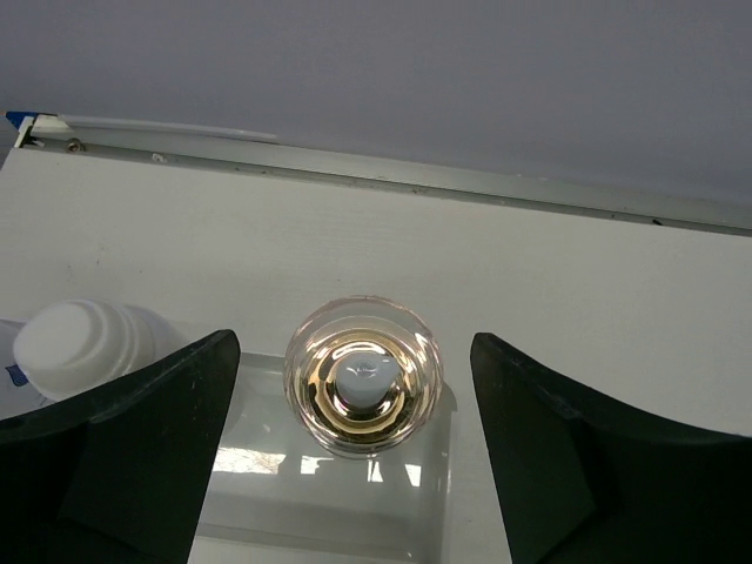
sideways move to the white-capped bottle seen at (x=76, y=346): 7.6 centimetres to the left
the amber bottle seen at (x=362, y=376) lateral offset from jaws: 0.3 centimetres to the right
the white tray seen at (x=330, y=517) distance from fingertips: 14.7 centimetres
